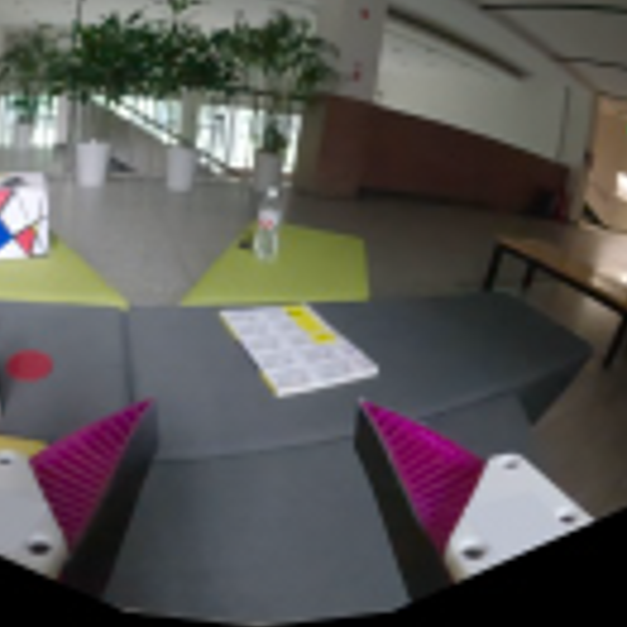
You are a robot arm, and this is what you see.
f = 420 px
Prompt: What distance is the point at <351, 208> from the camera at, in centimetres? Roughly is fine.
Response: 456 cm.

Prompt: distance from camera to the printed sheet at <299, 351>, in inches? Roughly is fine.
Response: 35 in.

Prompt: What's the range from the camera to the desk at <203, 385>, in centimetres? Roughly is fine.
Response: 73 cm.

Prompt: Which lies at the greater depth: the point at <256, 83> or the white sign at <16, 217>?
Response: The point at <256, 83>.

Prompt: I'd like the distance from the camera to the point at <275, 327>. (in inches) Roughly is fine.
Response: 37 in.

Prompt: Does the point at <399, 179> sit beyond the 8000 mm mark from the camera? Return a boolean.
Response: False

